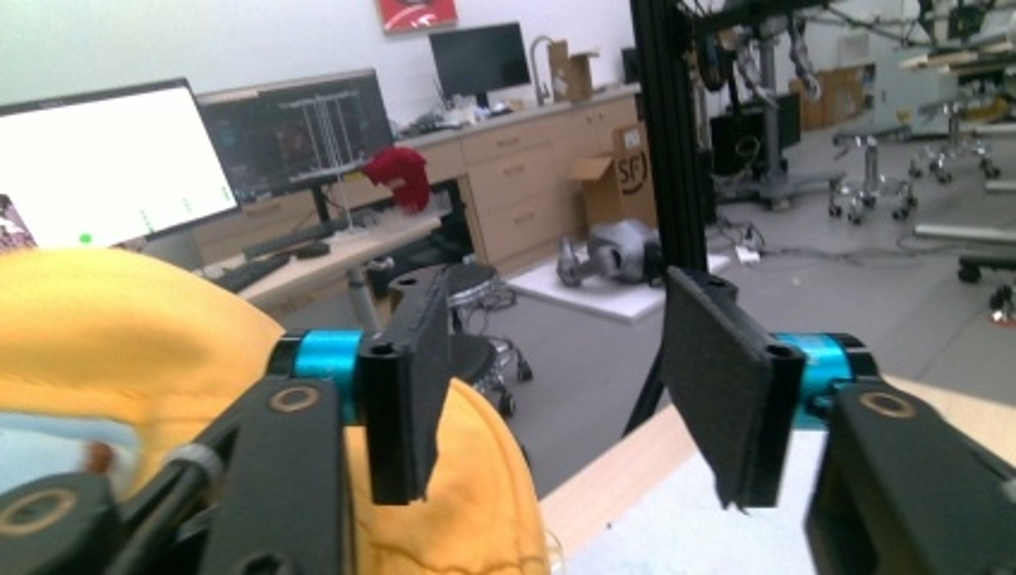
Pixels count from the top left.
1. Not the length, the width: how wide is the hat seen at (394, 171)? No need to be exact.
0.2 metres
